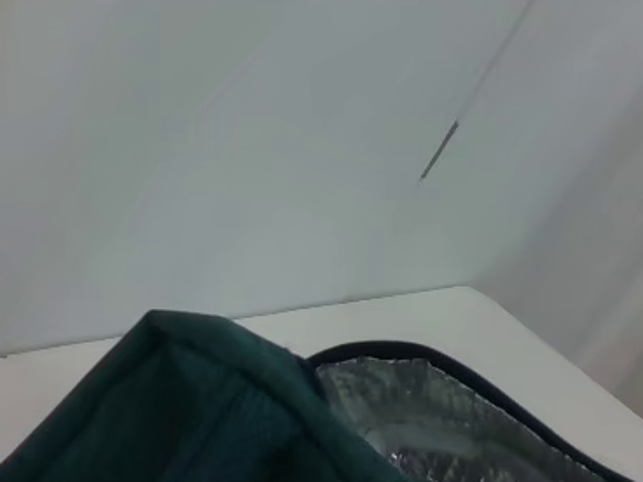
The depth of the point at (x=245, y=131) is 51 centimeters.
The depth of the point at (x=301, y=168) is 57 centimeters.
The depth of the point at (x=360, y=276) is 72 centimeters.
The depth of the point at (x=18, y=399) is 46 centimeters.
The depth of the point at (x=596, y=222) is 106 centimeters.
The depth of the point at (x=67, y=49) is 38 centimeters.
